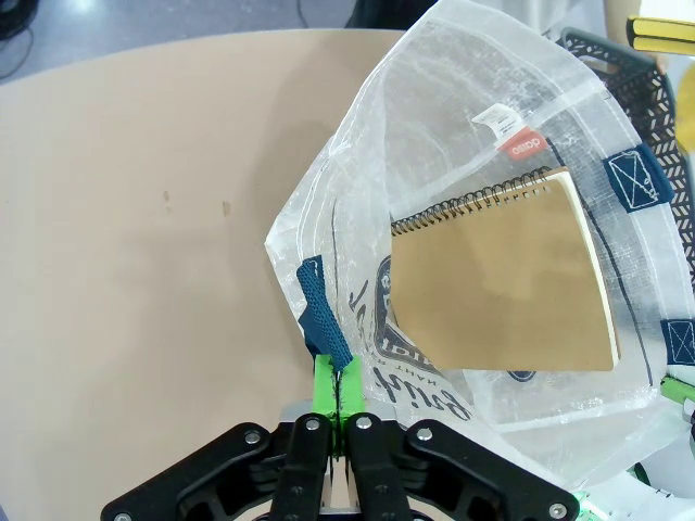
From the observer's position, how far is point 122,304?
32.8 centimetres

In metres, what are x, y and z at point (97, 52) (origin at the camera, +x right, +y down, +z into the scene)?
(-0.942, -0.803, 1.121)

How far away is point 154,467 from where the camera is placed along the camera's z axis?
32.5cm

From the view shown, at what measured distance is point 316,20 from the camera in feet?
4.232

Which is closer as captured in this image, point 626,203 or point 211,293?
point 626,203

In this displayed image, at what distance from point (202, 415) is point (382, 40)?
434mm

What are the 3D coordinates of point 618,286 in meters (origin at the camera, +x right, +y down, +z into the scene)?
(0.175, 0.013, 0.212)

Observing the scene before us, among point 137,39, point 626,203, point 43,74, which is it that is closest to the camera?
point 626,203

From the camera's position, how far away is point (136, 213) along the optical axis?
333 millimetres

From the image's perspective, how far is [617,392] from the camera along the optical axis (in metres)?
0.252

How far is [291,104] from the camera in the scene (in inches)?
14.49

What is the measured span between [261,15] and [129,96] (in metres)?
1.195

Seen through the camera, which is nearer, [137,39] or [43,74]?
[43,74]

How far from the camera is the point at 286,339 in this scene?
0.361 m

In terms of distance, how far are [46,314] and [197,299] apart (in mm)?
164

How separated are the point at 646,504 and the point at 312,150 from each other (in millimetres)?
874

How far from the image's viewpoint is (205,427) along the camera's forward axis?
34.1cm

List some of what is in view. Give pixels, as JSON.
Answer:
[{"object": "spiral notebook", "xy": [500, 282]}]
